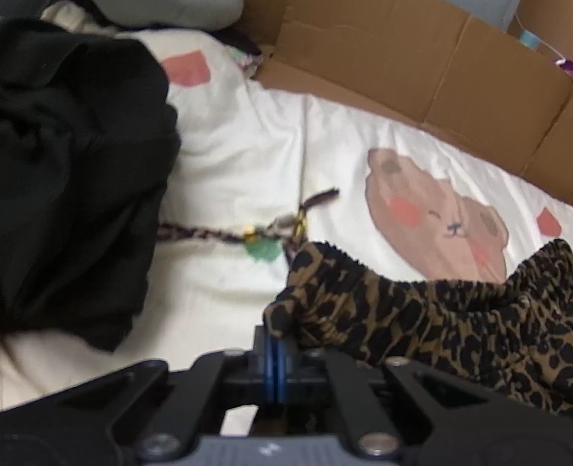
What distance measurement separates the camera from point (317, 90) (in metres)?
0.57

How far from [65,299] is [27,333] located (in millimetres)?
66

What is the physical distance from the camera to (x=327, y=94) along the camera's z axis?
0.57 metres

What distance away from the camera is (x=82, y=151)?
17.2 centimetres

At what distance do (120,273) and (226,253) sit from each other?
0.10 meters

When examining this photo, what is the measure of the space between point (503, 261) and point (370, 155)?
0.20m

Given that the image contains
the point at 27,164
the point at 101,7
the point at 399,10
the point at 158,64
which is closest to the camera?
the point at 27,164

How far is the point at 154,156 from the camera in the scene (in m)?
0.21

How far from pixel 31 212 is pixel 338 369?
145 mm

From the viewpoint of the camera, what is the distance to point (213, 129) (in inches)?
14.23

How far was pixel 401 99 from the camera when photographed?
0.59 m

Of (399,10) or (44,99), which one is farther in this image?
(399,10)

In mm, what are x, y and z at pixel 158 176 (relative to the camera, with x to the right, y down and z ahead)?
(-79, -36, 218)

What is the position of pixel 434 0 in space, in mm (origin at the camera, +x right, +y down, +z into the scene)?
(237, -368, 464)

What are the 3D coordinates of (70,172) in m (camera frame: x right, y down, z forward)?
(-0.106, -0.030, 0.157)

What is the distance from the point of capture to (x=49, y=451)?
0.05 m

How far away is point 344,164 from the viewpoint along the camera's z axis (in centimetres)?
39.6

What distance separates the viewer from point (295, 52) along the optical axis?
599 millimetres

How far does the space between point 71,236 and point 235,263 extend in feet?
0.42

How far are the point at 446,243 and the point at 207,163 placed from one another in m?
0.25

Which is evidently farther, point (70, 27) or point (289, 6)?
point (289, 6)

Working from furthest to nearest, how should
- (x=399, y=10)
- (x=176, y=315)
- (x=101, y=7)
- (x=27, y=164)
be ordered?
(x=399, y=10)
(x=101, y=7)
(x=176, y=315)
(x=27, y=164)
